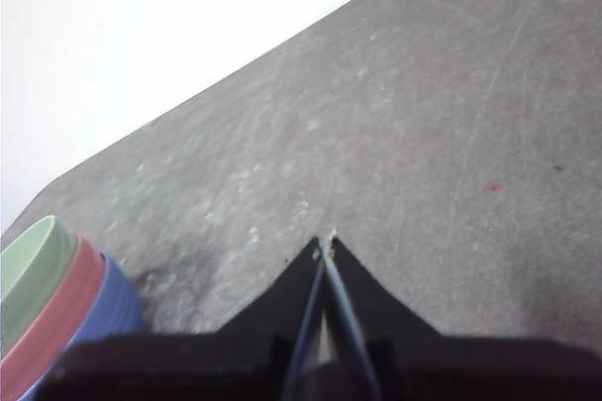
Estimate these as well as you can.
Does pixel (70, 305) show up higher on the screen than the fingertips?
No.
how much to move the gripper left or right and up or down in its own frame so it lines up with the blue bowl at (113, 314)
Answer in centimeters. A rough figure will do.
Left 15 cm, down 14 cm.
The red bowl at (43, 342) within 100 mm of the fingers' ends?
No.
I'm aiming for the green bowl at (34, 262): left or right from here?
Left.
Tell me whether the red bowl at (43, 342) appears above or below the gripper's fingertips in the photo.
Below.
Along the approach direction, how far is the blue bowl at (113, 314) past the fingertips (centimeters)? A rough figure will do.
Around 14 cm.
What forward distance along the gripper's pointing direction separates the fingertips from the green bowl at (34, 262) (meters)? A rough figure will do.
Around 0.12 m.
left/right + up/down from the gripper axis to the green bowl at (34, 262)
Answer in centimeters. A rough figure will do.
Left 18 cm, down 9 cm.
